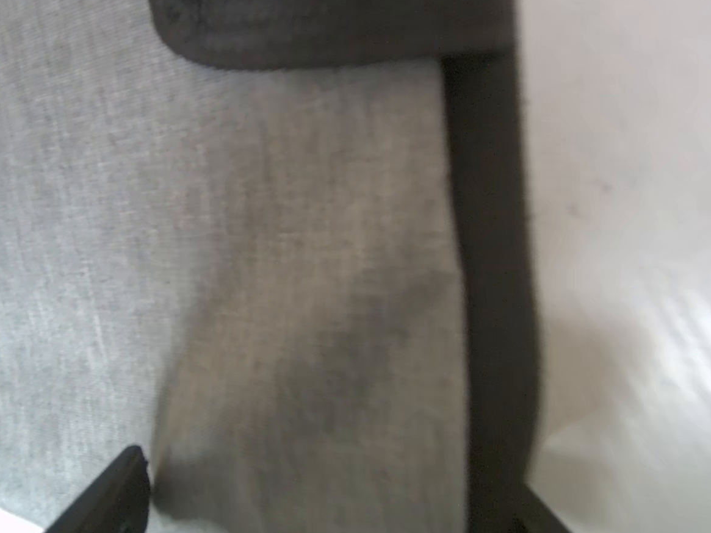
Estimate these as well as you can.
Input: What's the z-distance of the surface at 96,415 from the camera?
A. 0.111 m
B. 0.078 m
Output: A
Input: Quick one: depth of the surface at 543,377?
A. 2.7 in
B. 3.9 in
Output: B
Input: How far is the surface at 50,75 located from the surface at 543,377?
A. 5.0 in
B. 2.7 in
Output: A
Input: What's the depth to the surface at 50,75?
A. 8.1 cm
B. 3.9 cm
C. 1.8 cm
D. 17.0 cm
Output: A
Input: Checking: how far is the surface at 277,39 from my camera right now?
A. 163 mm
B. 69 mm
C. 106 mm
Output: B
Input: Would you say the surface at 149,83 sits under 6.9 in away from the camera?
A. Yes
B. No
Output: A
